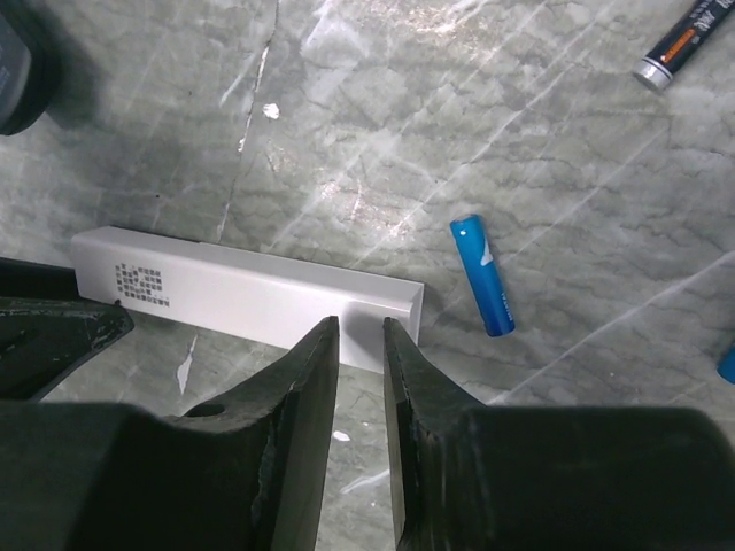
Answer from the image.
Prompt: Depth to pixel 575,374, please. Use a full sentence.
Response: The distance from the camera to pixel 575,374 is 16.2cm.

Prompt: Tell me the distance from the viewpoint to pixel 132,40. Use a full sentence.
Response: Pixel 132,40 has a depth from the camera of 18.1cm.

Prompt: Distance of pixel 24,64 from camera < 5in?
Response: No

